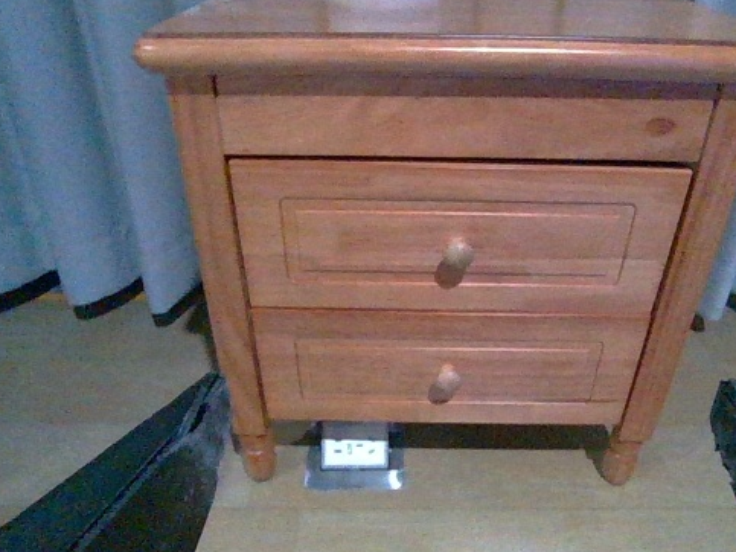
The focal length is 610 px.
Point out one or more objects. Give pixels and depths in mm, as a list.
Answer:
- nightstand (460, 55): 389 mm

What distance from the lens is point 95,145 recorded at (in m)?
0.841

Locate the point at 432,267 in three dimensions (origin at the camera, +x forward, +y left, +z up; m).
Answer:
(0.495, -0.053, 0.007)

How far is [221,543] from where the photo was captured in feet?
2.139

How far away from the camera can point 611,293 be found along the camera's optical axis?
49.8 centimetres

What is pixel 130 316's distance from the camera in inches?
38.99

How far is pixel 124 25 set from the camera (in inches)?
27.68

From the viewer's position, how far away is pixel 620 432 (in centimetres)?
60.7

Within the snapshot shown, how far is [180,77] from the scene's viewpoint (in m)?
0.411

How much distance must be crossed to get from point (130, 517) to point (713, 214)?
486 mm

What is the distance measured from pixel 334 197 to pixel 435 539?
0.395m

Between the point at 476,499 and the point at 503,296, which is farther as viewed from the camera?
the point at 476,499

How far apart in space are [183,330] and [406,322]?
1.729 feet

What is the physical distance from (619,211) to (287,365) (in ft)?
1.055

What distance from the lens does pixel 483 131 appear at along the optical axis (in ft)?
1.390

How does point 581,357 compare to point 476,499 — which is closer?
point 581,357

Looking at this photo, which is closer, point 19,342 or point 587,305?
point 587,305

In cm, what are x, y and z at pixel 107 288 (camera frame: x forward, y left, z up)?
(94.9, 39.2, -1.9)
